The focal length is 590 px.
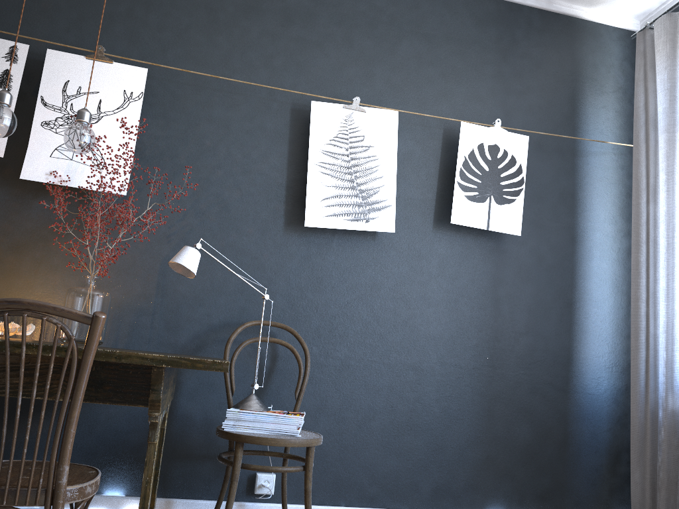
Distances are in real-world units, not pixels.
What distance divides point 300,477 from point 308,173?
1.48m

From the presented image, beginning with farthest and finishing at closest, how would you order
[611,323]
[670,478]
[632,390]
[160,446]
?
1. [611,323]
2. [632,390]
3. [670,478]
4. [160,446]

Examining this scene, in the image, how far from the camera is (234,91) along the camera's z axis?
302 centimetres

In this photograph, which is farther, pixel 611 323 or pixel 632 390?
pixel 611 323

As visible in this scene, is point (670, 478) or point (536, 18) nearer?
point (670, 478)

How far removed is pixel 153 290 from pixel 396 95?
5.40 ft

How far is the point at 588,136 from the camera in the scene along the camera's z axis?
11.3 feet

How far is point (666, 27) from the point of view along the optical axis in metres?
3.15

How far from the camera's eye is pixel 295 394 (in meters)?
2.67

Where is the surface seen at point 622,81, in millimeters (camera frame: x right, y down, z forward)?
(1713, -1103, 3560)

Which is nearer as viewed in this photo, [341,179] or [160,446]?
[160,446]

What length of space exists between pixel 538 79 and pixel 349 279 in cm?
166

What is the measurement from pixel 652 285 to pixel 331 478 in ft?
6.23

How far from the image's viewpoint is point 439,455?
9.75 feet

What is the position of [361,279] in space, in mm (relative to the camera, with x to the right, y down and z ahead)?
(114, 79, 3018)

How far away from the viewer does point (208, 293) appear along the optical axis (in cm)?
284

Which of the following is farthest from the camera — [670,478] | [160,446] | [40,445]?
[670,478]

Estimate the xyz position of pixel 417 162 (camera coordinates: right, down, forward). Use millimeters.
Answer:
(422, -548, 3184)

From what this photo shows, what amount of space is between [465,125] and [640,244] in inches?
44.5

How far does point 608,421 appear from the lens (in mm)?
3204

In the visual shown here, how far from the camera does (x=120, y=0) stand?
296 centimetres

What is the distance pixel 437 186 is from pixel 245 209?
1.04 m

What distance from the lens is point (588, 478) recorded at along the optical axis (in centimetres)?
313
